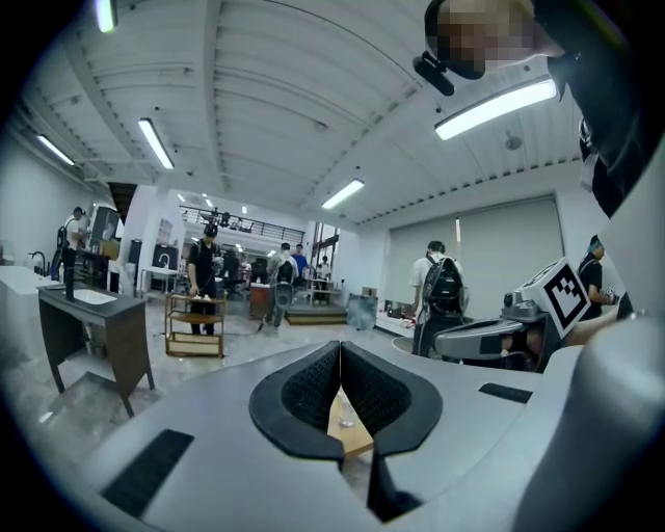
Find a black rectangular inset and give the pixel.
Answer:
(144, 473)

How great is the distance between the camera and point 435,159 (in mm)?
1713

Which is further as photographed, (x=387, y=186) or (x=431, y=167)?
(x=387, y=186)

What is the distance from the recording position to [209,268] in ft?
5.33

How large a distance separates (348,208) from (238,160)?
8.328 feet

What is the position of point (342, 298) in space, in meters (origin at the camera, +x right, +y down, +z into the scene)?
(0.178, 1.065, 4.783)

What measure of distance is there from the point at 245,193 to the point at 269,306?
2.61 meters

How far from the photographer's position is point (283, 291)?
2569 mm

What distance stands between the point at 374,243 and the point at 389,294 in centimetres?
136.8

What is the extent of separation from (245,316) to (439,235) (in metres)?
4.40

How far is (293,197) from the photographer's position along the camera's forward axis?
11.285 ft

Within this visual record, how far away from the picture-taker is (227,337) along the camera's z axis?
6.509ft

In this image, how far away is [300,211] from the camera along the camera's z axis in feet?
12.67

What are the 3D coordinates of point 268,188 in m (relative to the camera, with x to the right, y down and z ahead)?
(-1.461, -1.631, 3.038)

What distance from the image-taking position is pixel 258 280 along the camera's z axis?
3.74 metres

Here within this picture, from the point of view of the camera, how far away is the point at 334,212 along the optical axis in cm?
402.1

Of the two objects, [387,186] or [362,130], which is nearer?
[362,130]

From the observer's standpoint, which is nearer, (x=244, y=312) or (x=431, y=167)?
(x=431, y=167)
